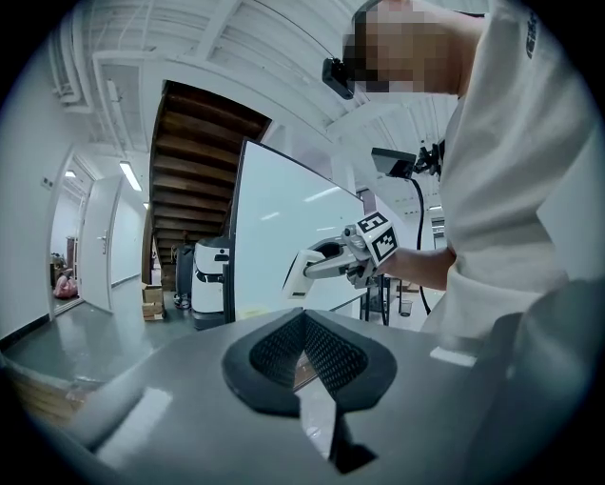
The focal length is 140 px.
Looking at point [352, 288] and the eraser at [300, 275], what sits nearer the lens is the eraser at [300, 275].
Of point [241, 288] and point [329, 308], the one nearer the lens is point [241, 288].
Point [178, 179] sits 150.8 centimetres from the camera.
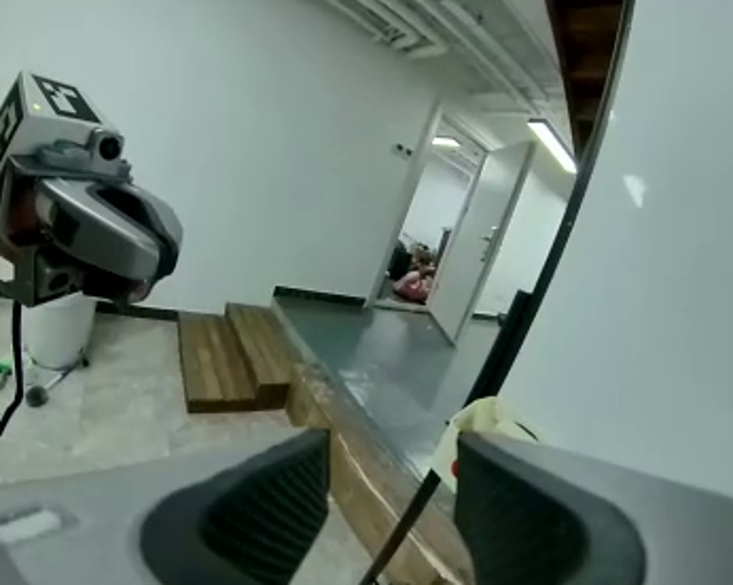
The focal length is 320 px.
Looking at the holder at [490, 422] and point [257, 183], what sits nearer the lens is the holder at [490, 422].
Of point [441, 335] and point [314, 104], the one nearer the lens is point [314, 104].
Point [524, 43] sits 183.0 centimetres from the camera.
